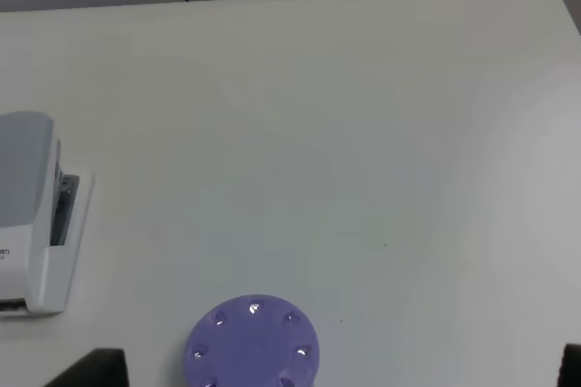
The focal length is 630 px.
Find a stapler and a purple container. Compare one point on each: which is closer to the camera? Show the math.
Stapler: at (44, 199), depth ≈ 42.3 cm
Purple container: at (251, 361), depth ≈ 35.0 cm
Compare the depths: 35.0 < 42.3
Answer: purple container
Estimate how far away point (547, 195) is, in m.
0.497
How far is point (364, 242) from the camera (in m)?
0.469
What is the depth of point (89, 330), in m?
0.424
